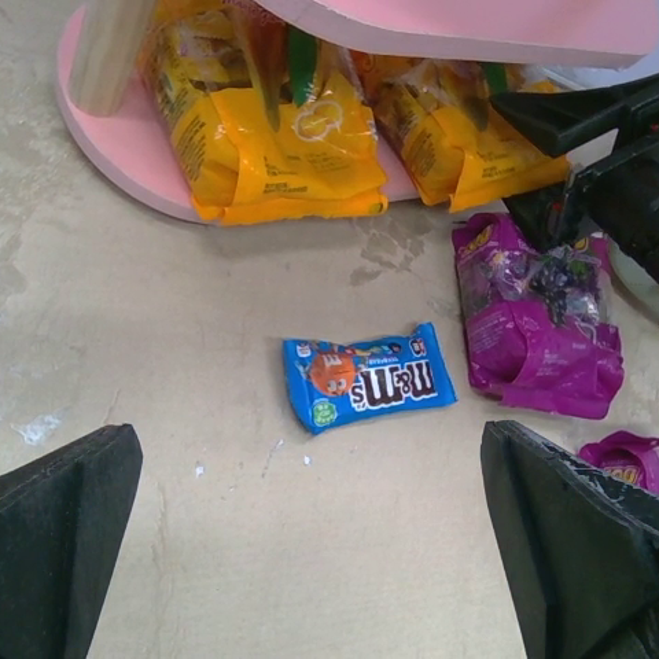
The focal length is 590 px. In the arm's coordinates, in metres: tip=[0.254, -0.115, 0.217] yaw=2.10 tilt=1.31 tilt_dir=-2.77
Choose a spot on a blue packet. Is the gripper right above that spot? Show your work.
Blue packet: pixel (360, 380)
Spot straight below the gripper: (126, 525)
Offset right in the picture: about 0.133 m
Offset up in the picture: about 0.101 m
Picture right, in the arm's axes = (cos(yaw), sin(yaw)) = (cos(2.10), sin(2.10)) = (-0.505, 0.863)
Picture up, in the arm's axes = (-sin(yaw), cos(yaw)) = (-0.863, -0.505)
Move = offset right * picture right + offset up * picture up = 0.133 * (-0.505, 0.863) + 0.101 * (-0.863, -0.505) = (-0.154, 0.064) m
Goal = tip + move = (0.254, -0.115) + (-0.154, 0.064) = (0.100, -0.051) m
Length of the move = sqrt((-0.154)^2 + 0.064^2) = 0.167 m
Lined up (within 0.02 m)? 0.167 >= 0.02, so no
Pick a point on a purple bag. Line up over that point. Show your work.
Purple bag: pixel (545, 357)
Spot straight below the gripper: (126, 525)
Offset right in the picture: about 0.268 m
Offset up in the picture: about 0.129 m
Picture right, in the arm's axes = (cos(yaw), sin(yaw)) = (cos(2.10), sin(2.10)) = (-0.505, 0.863)
Picture up, in the arm's axes = (-sin(yaw), cos(yaw)) = (-0.863, -0.505)
Move = offset right * picture right + offset up * picture up = 0.268 * (-0.505, 0.863) + 0.129 * (-0.863, -0.505) = (-0.247, 0.166) m
Goal = tip + move = (0.254, -0.115) + (-0.247, 0.166) = (0.007, 0.051) m
Length of the move = sqrt((-0.247)^2 + 0.166^2) = 0.298 m
Lined up before moving (within 0.02 m)? 0.298 >= 0.02, so no
